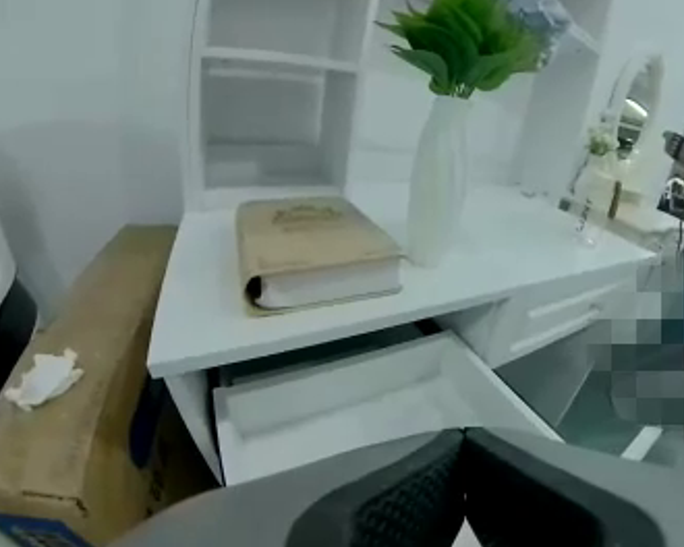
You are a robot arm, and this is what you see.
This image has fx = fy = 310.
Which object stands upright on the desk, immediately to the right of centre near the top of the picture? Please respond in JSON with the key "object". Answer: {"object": "white vase holding green leaves"}
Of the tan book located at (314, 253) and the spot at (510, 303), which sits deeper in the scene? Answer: The spot at (510, 303) is farther.
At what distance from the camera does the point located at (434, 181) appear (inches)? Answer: Maybe 13.3 in.
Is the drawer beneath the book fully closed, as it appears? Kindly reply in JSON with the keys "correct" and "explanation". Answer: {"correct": false, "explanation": "The drawer beneath the book is not closed; it is pulled open."}
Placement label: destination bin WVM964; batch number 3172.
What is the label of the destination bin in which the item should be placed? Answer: Destination bin WVM964.
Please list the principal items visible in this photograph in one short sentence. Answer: The photograph shows a white desk with shelves and an open drawer, a thick book, a vase of greenery, a cardboard box with a crumpled white item on it, and an oval mirror.
